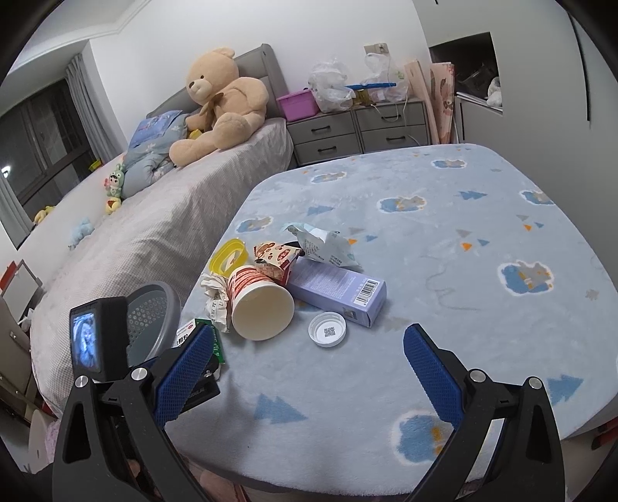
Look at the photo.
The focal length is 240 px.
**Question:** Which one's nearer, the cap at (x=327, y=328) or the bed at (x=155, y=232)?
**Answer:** The cap.

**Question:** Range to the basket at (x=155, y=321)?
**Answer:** ~18.3 inches.

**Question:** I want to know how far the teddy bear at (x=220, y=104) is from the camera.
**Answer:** ~49.9 inches.

